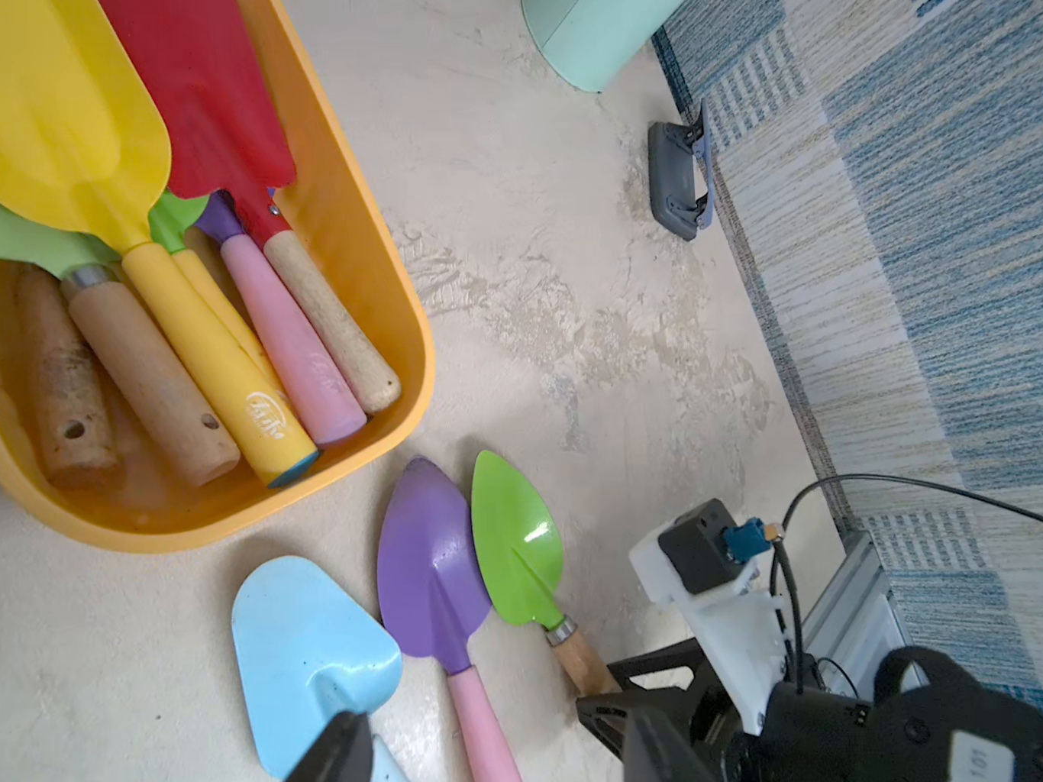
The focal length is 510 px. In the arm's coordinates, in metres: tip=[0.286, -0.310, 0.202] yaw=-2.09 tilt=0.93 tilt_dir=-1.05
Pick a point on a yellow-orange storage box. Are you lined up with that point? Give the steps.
Yellow-orange storage box: at (378, 262)
Spot straight below the gripper: (290, 663)
Error right in the image ≈ 0.010 m
Error up in the image ≈ 0.169 m
Image right, in the arm's axes = (cos(yaw), sin(yaw)) = (cos(-2.09), sin(-2.09)) = (-0.496, -0.868)
Image up, in the arm's axes = (-sin(yaw), cos(yaw)) = (0.868, -0.496)
Move = error right * image right + error up * image up = 0.010 * (-0.496, -0.868) + 0.169 * (0.868, -0.496) = (0.142, -0.093) m
Goal = tip + move = (0.286, -0.310) + (0.142, -0.093) = (0.428, -0.403) m
Length of the move = sqrt(0.142^2 + (-0.093)^2) = 0.170 m
Lined up (within 0.02 m)? 0.170 >= 0.02, so no
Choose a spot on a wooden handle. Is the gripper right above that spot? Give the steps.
Wooden handle: at (582, 660)
Spot straight below the gripper: (290, 663)
Error right in the image ≈ 0.169 m
Error up in the image ≈ -0.007 m
Image right, in the arm's axes = (cos(yaw), sin(yaw)) = (cos(-2.09), sin(-2.09)) = (-0.496, -0.868)
Image up, in the arm's axes = (-sin(yaw), cos(yaw)) = (0.868, -0.496)
Move = error right * image right + error up * image up = 0.169 * (-0.496, -0.868) + (-0.007) * (0.868, -0.496) = (-0.090, -0.143) m
Goal = tip + move = (0.286, -0.310) + (-0.090, -0.143) = (0.196, -0.453) m
Length of the move = sqrt((-0.090)^2 + (-0.143)^2) = 0.169 m
Lined up (within 0.02 m)? 0.169 >= 0.02, so no
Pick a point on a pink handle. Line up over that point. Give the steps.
Pink handle: at (501, 780)
Spot straight below the gripper: (290, 663)
Error right in the image ≈ 0.108 m
Error up in the image ≈ -0.058 m
Image right, in the arm's axes = (cos(yaw), sin(yaw)) = (cos(-2.09), sin(-2.09)) = (-0.496, -0.868)
Image up, in the arm's axes = (-sin(yaw), cos(yaw)) = (0.868, -0.496)
Move = error right * image right + error up * image up = 0.108 * (-0.496, -0.868) + (-0.058) * (0.868, -0.496) = (-0.104, -0.065) m
Goal = tip + move = (0.286, -0.310) + (-0.104, -0.065) = (0.182, -0.375) m
Length of the move = sqrt((-0.104)^2 + (-0.065)^2) = 0.123 m
Lined up already (within 0.02 m)? 0.123 >= 0.02, so no
